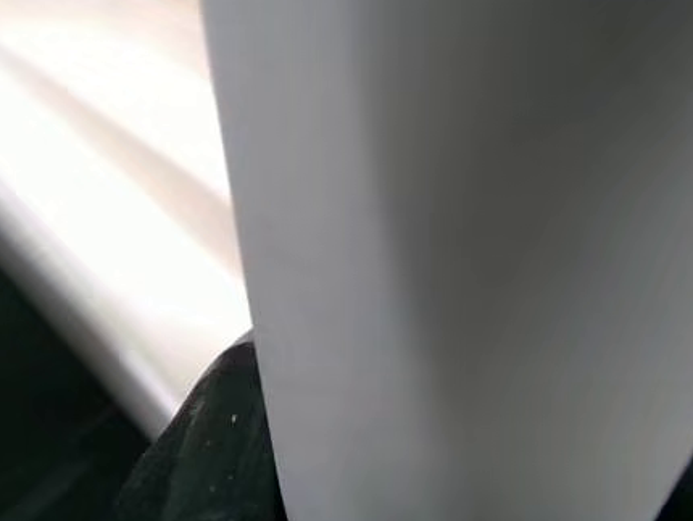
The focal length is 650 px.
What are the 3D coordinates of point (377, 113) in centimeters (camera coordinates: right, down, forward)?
(0.2, -1.1, 4.7)

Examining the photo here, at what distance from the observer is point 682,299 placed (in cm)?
5.2

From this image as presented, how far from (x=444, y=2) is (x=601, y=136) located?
14 millimetres

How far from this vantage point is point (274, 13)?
47 millimetres

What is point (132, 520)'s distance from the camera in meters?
0.059

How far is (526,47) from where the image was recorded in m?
0.042

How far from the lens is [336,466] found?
57 mm

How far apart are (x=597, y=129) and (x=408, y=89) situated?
0.044 ft

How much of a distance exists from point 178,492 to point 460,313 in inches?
1.18

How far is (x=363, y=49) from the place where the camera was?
4.5 cm

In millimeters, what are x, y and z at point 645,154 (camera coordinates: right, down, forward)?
(21, -8, 45)

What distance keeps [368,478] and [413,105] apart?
0.031m

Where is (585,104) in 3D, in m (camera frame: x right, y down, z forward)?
(0.016, -0.011, 0.044)

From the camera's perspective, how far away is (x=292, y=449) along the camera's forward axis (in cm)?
6.0

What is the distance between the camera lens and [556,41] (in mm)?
42

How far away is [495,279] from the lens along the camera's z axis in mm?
51
